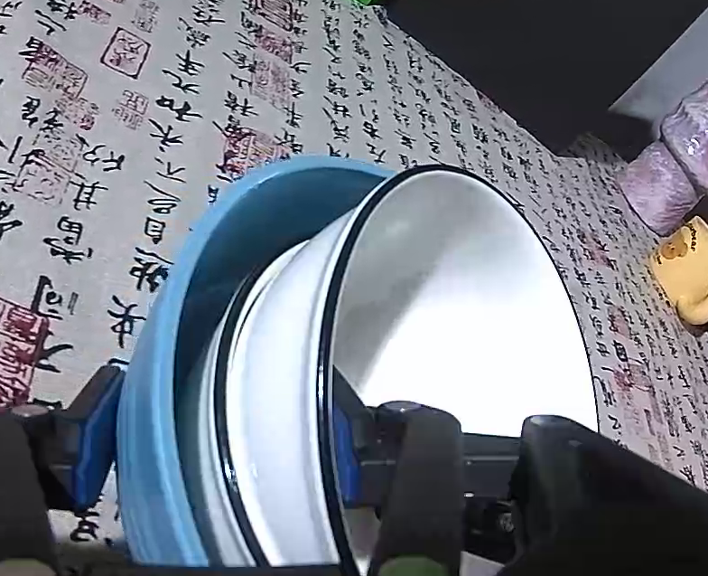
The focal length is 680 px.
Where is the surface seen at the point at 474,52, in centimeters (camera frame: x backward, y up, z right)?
(-68.3, 24.4, 13.5)

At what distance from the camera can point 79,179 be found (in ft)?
0.92

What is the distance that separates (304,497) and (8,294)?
0.17 m

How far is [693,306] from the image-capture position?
719mm

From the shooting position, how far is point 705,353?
752 mm

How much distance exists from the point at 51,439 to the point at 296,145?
32.7 cm

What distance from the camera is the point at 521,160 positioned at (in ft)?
2.18

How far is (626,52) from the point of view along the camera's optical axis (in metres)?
0.66

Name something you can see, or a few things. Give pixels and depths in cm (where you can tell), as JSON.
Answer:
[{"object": "blue bowl", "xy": [159, 336]}, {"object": "yellow cup", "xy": [691, 273], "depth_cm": 73.0}]

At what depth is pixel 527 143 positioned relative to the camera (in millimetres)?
709

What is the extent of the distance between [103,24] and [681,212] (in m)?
0.78

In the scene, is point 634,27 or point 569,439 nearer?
point 569,439

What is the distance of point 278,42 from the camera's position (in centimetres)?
47.7

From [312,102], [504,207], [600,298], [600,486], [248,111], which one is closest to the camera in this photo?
[600,486]

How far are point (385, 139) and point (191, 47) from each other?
161 mm

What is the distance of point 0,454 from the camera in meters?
0.08

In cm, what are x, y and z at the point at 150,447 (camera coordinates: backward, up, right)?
(-11.1, -2.8, -3.4)

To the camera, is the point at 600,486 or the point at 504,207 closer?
the point at 600,486
